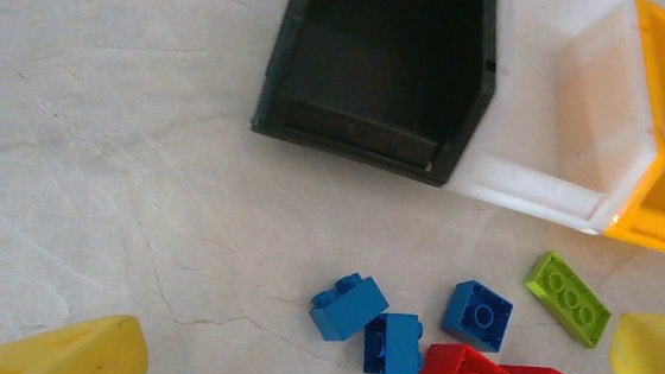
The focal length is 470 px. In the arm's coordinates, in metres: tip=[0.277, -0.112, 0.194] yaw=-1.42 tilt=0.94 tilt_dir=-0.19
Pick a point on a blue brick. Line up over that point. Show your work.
Blue brick: pixel (476, 318)
Going straight down, the gripper lands at: (231, 356)
Gap right in the image ≈ 0.136 m
Gap up in the image ≈ 0.021 m
Image right, in the arm's axes = (cos(yaw), sin(yaw)) = (cos(-1.42), sin(-1.42)) = (0.150, -0.989)
Image up, in the arm's axes = (-sin(yaw), cos(yaw)) = (0.989, 0.150)
Move = gap right × image right + gap up × image up = 0.136 × (0.150, -0.989) + 0.021 × (0.989, 0.150) = (0.041, -0.131) m
New position = tip + move = (0.277, -0.112) + (0.041, -0.131) = (0.318, -0.243) m
Distance to move = √(0.041² + (-0.131)²) = 0.137 m
Lined up already (within 0.02 m)? 0.137 ≥ 0.02, so no
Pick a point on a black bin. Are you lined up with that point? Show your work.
Black bin: pixel (381, 78)
Going straight down, the gripper lands at: (231, 356)
Gap right in the image ≈ 0.080 m
Gap up in the image ≈ 0.180 m
Image right, in the arm's axes = (cos(yaw), sin(yaw)) = (cos(-1.42), sin(-1.42)) = (0.150, -0.989)
Image up, in the arm's axes = (-sin(yaw), cos(yaw)) = (0.989, 0.150)
Move = gap right × image right + gap up × image up = 0.080 × (0.150, -0.989) + 0.180 × (0.989, 0.150) = (0.190, -0.052) m
New position = tip + move = (0.277, -0.112) + (0.190, -0.052) = (0.467, -0.164) m
Distance to move = √(0.190² + (-0.052)²) = 0.197 m
Lined up (within 0.02 m)? 0.197 ≥ 0.02, so no
